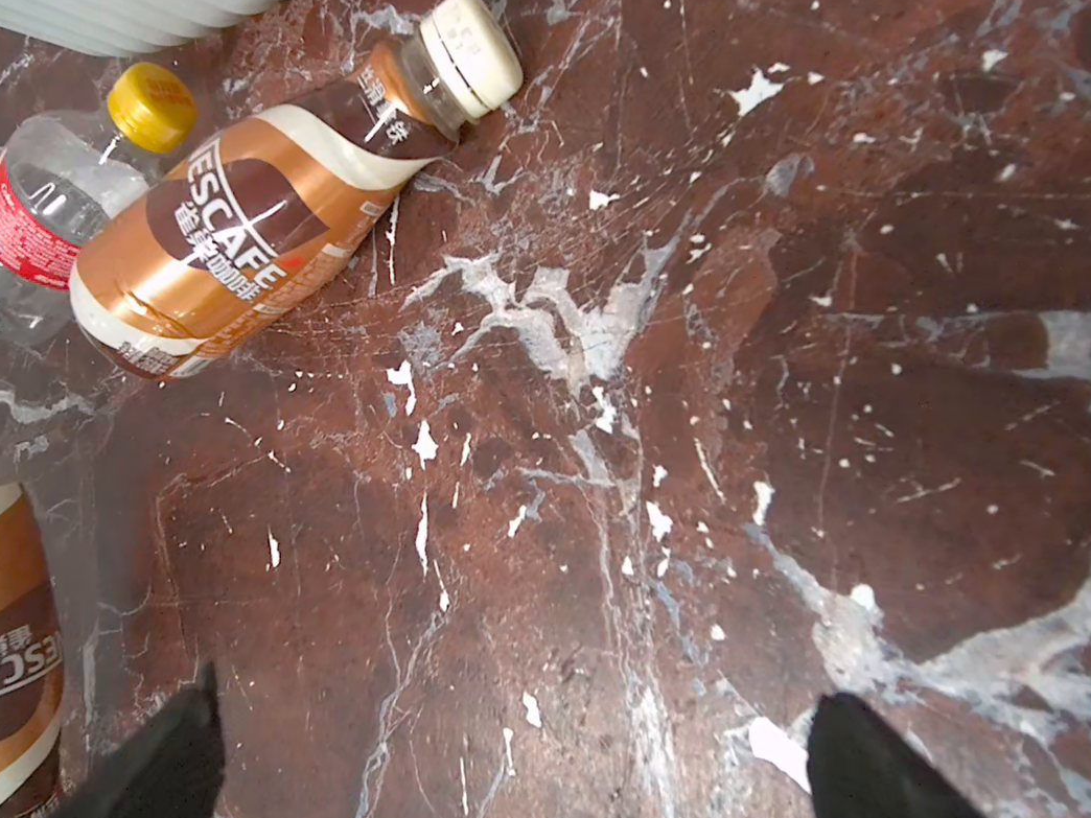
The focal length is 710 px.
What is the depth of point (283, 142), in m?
0.217
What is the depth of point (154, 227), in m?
0.225
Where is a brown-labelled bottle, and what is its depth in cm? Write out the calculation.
Position in the image: (249, 226)
Edges: (95, 342), (501, 30)
Size in pixels = √((501 − 95)² + (342 − 30)²) = 512 px
Physical size ≈ 16.2 cm
Distance from the camera = focal length × physical size ÷ size in pixels = 710 × 16.2 ÷ 512 = 22.5 cm
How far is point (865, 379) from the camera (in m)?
0.168
